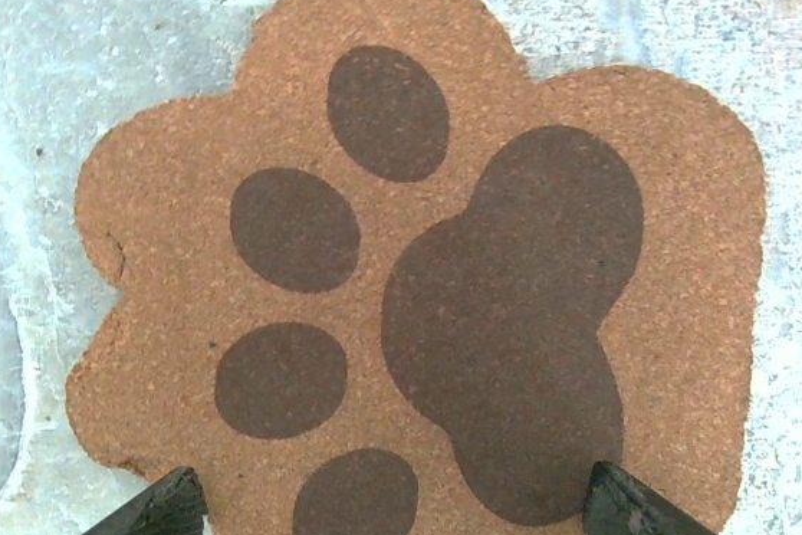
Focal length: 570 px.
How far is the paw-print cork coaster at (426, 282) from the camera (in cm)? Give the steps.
True span ≈ 11.4 cm
Opposite edges: (123, 292), (750, 322)
Apparent span = √((750 - 123)² + (322 - 292)²) = 628 px
Depth = focal length · true span / apparent span = 570 · 11.4 / 628 = 10.3 cm
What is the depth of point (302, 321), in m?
0.098
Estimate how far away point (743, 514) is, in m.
0.101
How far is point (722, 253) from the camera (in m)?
0.098
